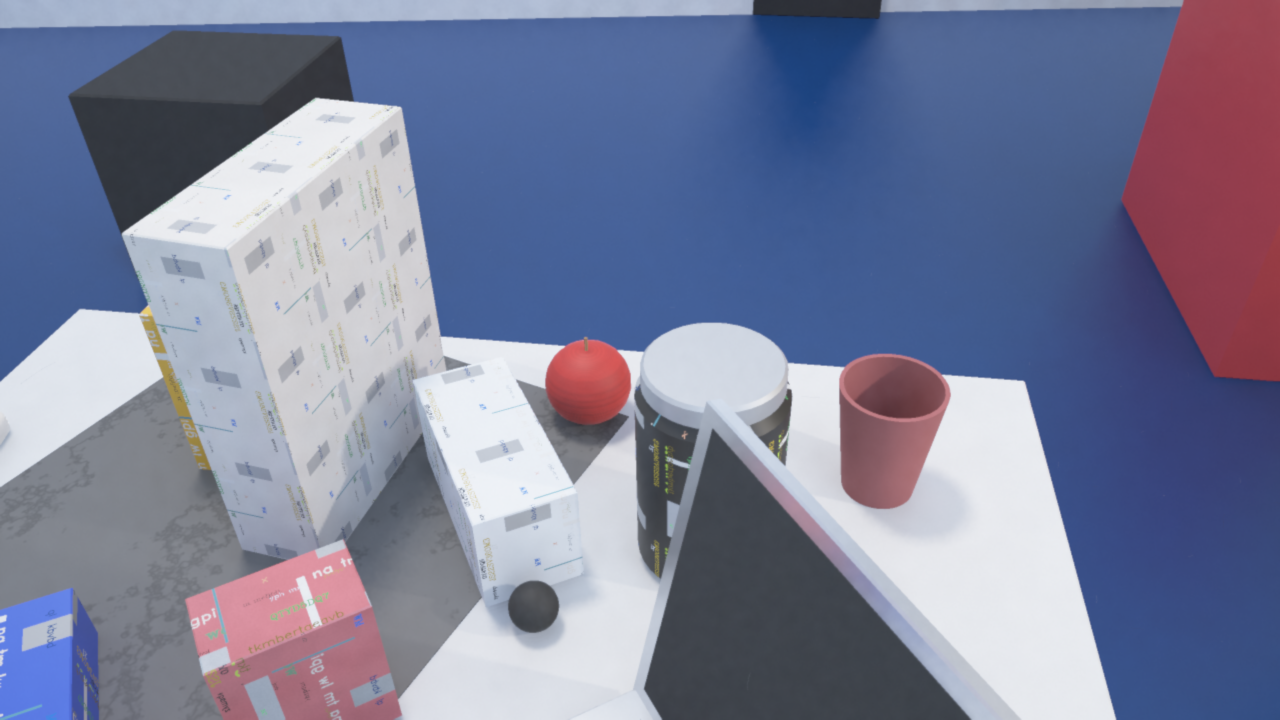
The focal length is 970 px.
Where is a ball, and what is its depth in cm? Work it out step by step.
Location: (533, 606)
Edges: (533, 580), (533, 632)
Size in pixels = 632 - 580 = 52 px
Physical size: about 2.8 cm
Depth = focal length * physical size / size in pixels = 970 * 2.8 / 52 = 52.2 cm
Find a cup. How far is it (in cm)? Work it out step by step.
Location: (884, 442)
Edges: (895, 355), (895, 507)
Size in pixels = 507 - 355 = 152 px
Physical size: about 9.7 cm
Depth = focal length * physical size / size in pixels = 970 * 9.7 / 152 = 61.9 cm
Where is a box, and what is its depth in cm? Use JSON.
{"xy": [499, 479], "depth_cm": 55.2}
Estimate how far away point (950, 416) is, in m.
0.699
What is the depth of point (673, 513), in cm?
53.4
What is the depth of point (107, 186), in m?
1.869
